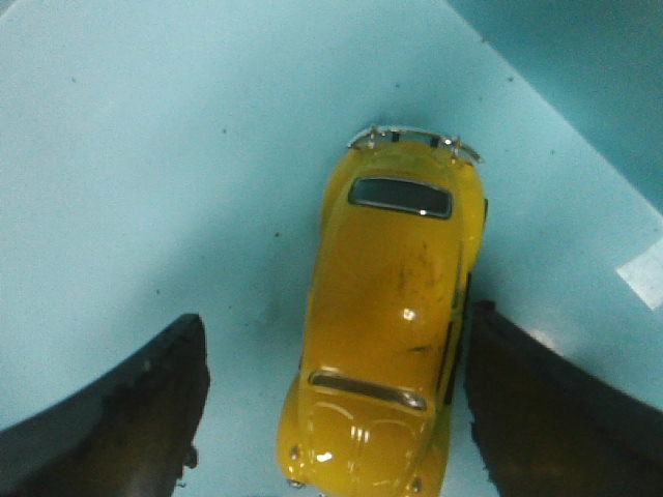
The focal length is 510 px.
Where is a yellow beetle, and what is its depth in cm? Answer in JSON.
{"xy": [365, 429], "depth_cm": 11.9}
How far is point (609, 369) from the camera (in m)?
0.15
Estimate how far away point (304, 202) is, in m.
0.17
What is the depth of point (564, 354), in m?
0.15
